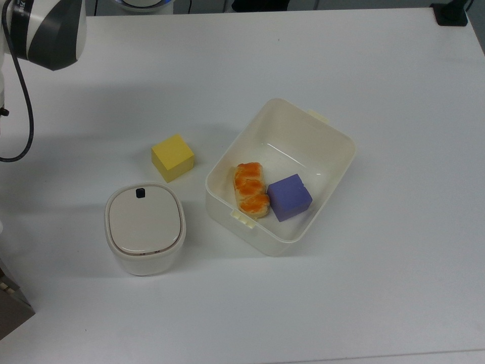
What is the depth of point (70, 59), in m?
0.61
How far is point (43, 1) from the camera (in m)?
0.58
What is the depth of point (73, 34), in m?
0.59
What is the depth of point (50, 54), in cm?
59.2
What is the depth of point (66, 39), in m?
0.59
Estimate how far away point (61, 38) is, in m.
0.58
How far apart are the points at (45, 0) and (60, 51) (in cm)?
6.4
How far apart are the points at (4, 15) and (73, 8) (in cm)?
8.6
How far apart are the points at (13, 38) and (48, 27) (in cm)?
4.9
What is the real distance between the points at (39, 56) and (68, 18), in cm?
6.4
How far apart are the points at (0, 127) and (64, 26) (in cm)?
18.6
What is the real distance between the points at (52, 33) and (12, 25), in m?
0.05
